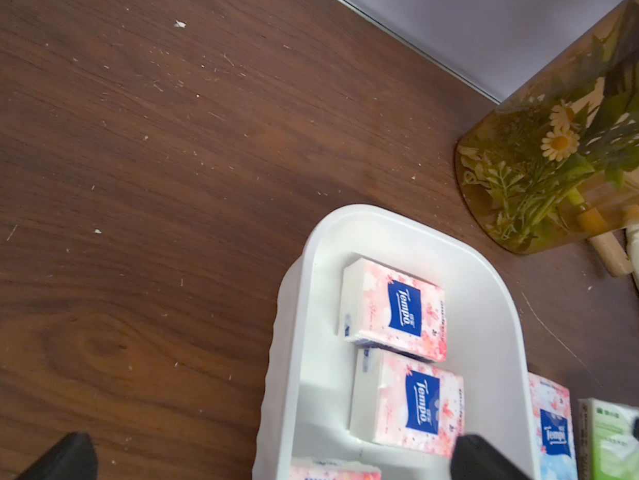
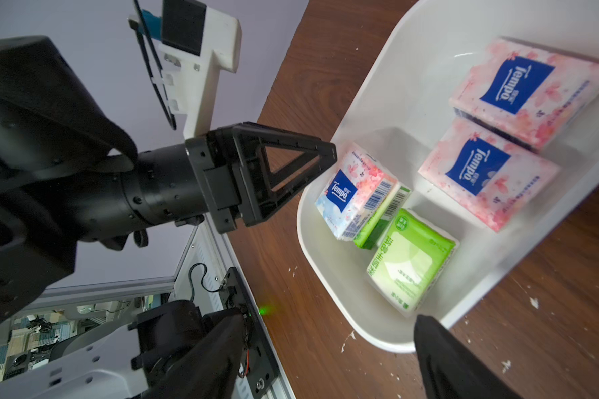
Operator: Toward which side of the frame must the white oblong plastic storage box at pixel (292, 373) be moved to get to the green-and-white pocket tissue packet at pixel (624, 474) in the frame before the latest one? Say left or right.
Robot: Right.
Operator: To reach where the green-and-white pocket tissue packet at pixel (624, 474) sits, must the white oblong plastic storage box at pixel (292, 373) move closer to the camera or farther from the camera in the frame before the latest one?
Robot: Farther.
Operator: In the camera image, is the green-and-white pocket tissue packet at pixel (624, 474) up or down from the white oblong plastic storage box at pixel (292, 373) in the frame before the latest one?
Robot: Down.
